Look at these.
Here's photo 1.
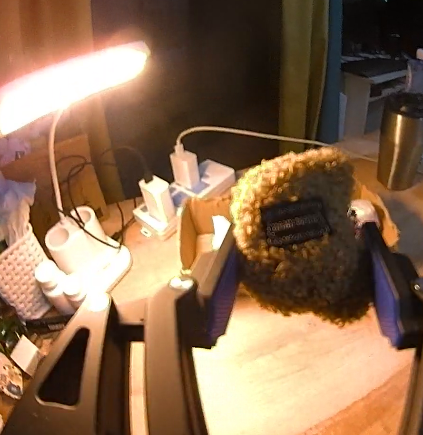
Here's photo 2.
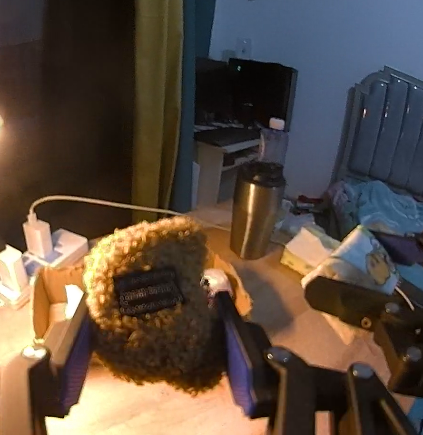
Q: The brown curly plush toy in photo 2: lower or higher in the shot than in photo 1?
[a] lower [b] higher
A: [a] lower
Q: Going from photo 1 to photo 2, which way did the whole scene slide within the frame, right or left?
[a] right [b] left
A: [b] left
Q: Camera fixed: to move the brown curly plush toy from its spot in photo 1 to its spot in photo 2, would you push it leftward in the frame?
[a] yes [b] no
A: [a] yes
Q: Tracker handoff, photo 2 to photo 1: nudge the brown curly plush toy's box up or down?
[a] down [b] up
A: [b] up
